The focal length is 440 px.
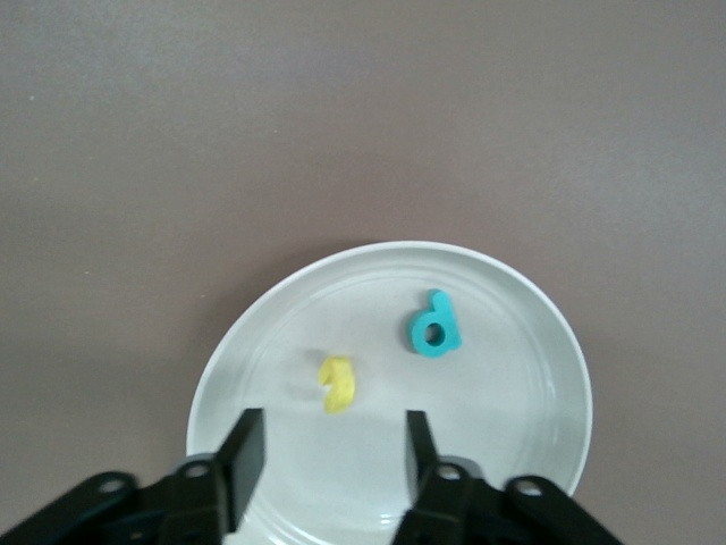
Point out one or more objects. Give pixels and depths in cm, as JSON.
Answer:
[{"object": "teal looped letter", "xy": [433, 327], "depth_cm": 22.1}, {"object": "yellow curved letter", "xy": [337, 385], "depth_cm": 21.4}]

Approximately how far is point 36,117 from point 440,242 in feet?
0.62

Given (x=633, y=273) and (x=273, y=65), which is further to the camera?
(x=633, y=273)

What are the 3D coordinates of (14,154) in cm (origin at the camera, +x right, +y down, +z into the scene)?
(-15.3, -5.2, 18.9)

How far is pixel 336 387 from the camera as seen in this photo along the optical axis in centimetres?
21.4

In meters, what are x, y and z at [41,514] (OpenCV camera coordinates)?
(-0.074, 0.054, 0.099)

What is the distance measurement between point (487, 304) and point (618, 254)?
3.15 inches

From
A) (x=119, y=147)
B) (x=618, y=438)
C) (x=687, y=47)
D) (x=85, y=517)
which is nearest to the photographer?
(x=85, y=517)

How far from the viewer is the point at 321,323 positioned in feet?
0.70

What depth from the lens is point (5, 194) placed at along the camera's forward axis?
0.19 metres

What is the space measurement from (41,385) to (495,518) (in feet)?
0.70

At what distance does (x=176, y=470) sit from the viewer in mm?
116

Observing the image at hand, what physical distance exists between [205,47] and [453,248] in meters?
0.14

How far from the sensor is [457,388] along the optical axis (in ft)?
0.75

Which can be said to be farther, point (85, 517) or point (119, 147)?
point (119, 147)

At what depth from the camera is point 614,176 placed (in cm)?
22.4

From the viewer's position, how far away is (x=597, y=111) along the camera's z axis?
217 mm

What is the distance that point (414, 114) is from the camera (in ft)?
0.68
